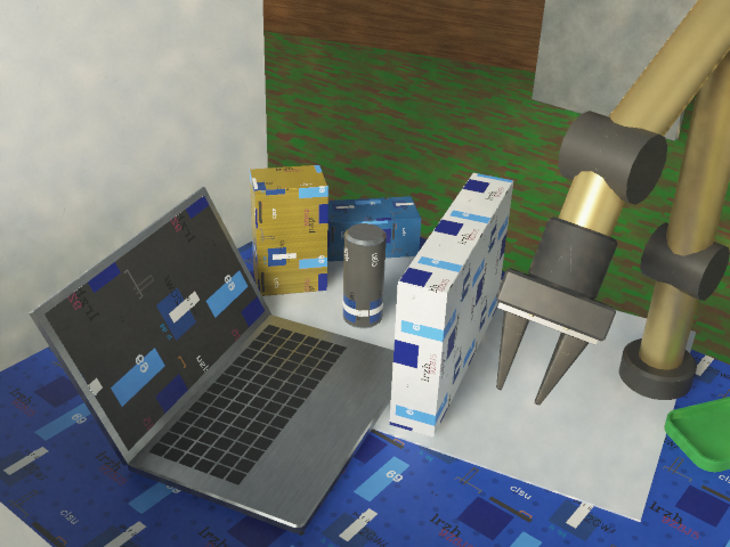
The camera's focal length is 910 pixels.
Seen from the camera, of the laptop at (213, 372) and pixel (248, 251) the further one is pixel (248, 251).
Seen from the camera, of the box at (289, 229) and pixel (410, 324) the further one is the box at (289, 229).
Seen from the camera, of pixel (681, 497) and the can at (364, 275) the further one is the can at (364, 275).
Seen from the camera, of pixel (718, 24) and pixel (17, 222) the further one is pixel (17, 222).
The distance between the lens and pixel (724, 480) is 0.98 metres.
